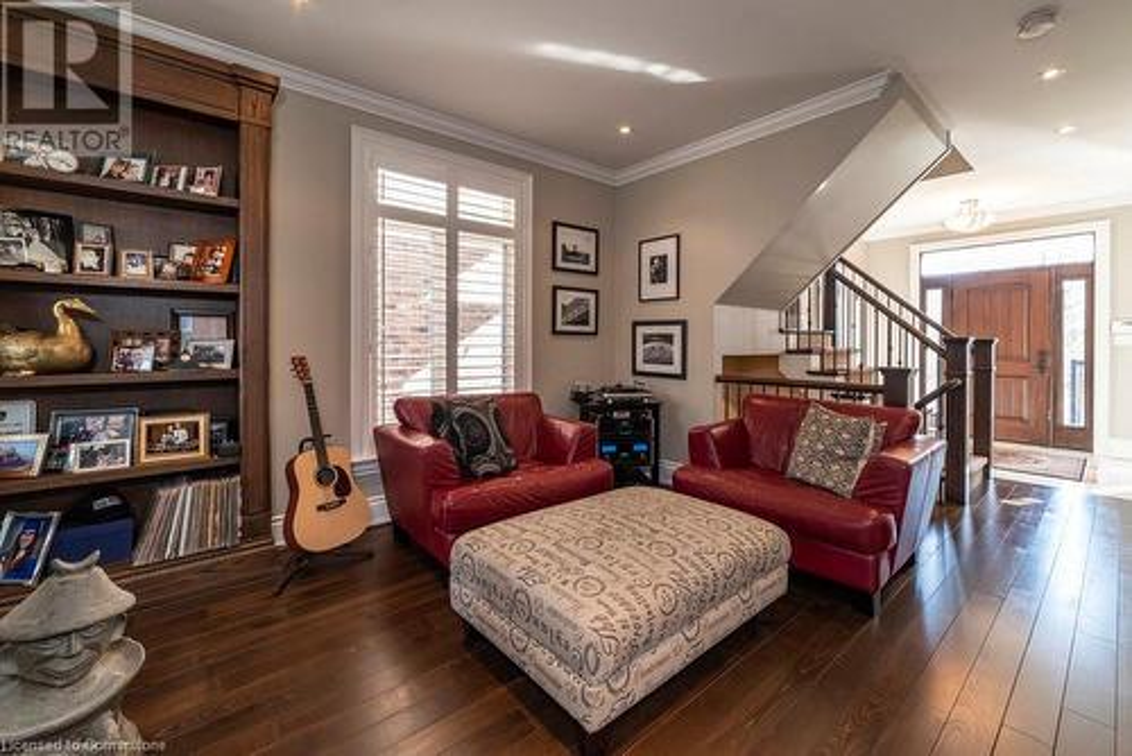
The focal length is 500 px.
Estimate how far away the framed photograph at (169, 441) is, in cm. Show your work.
Opposite edges: (137, 440), (210, 436)
Actual size: about 37.9 cm
Size in pixels = sqrt((210 - 137)^2 + (440 - 436)^2) = 73 px
Depth = focal length * actual size / size in pixels = 500 * 37.9 / 73 = 259.6 cm
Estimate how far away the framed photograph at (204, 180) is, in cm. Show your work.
Opposite edges: (187, 181), (222, 181)
Actual size: about 18.4 cm
Size in pixels = 222 - 187 = 35 px
Depth = focal length * actual size / size in pixels = 500 * 18.4 / 35 = 262.9 cm
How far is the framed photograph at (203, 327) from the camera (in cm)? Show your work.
Opposite edges: (171, 323), (235, 323)
Actual size: about 36.0 cm
Size in pixels = 235 - 171 = 64 px
Depth = focal length * actual size / size in pixels = 500 * 36.0 / 64 = 281.2 cm
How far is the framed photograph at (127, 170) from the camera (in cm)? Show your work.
Opposite edges: (100, 167), (148, 170)
Actual size: about 23.9 cm
Size in pixels = sqrt((148 - 100)^2 + (170 - 167)^2) = 48 px
Depth = focal length * actual size / size in pixels = 500 * 23.9 / 48 = 249.0 cm
